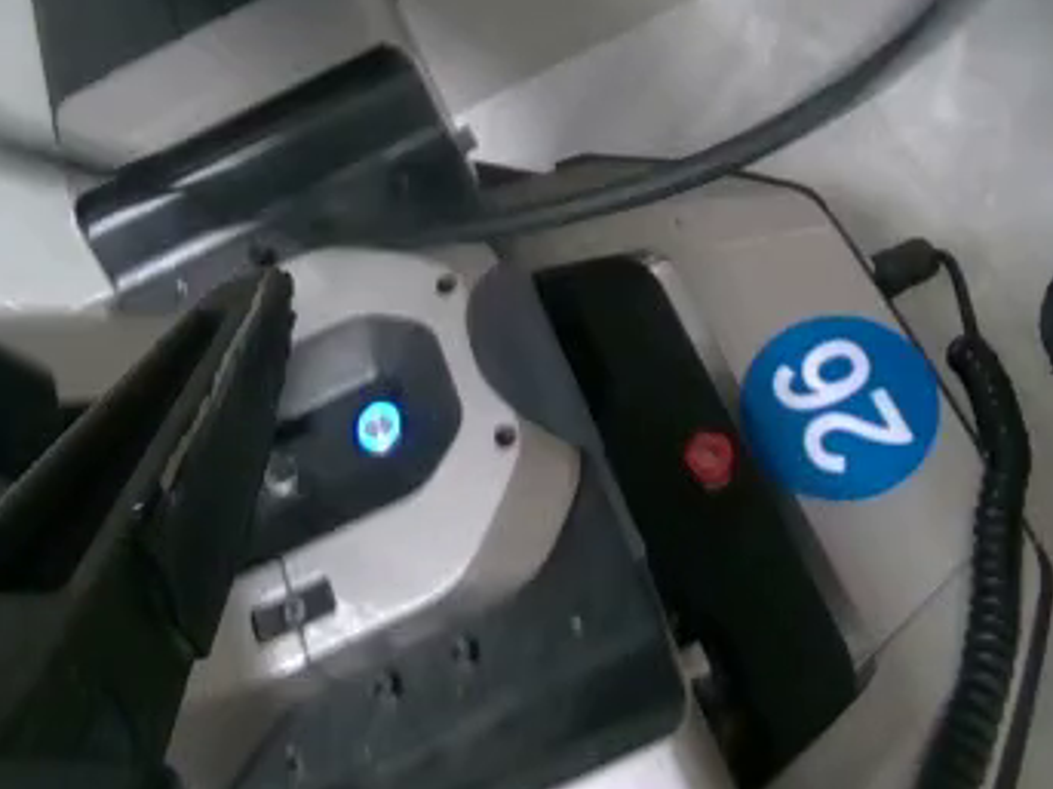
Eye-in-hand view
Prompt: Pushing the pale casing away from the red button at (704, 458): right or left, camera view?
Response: Left

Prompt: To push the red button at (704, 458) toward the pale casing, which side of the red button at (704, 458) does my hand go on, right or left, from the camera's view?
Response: Right

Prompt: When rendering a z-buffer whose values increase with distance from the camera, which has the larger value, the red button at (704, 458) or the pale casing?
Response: The red button

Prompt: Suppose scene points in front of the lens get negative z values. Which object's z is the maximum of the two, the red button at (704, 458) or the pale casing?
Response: The pale casing

